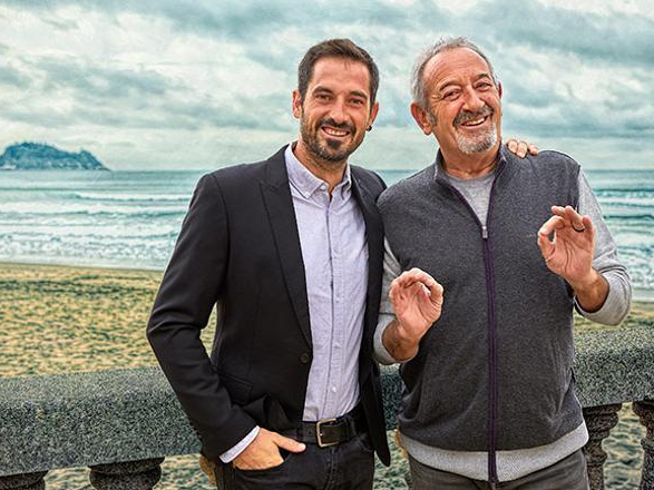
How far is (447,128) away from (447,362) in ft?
2.08

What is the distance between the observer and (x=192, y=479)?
17.4 ft

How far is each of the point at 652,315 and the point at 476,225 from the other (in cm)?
1303

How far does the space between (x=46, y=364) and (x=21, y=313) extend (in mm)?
3429

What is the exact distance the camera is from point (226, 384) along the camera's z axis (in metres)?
2.13

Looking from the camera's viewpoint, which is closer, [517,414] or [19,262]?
[517,414]

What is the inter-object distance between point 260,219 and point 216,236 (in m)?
0.12

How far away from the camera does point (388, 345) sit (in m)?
2.14

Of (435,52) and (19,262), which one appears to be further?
(19,262)

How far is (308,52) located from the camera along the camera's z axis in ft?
7.55

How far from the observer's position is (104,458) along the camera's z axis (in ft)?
7.23

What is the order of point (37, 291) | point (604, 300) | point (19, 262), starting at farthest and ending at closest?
point (19, 262) > point (37, 291) > point (604, 300)

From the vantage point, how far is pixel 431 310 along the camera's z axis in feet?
6.67

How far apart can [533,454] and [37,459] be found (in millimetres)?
1261

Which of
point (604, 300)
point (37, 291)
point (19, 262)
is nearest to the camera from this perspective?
point (604, 300)

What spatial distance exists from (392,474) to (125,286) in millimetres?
10595

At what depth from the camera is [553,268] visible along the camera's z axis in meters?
2.03

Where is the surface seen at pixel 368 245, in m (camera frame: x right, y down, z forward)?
(0.11, 0.00, 2.23)

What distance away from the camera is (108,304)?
42.4 feet

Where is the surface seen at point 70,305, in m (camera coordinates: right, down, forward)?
(-3.83, 0.91, 12.57)

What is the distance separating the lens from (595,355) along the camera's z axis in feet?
8.84

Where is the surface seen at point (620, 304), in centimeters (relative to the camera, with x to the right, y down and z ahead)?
(72, 15, 209)
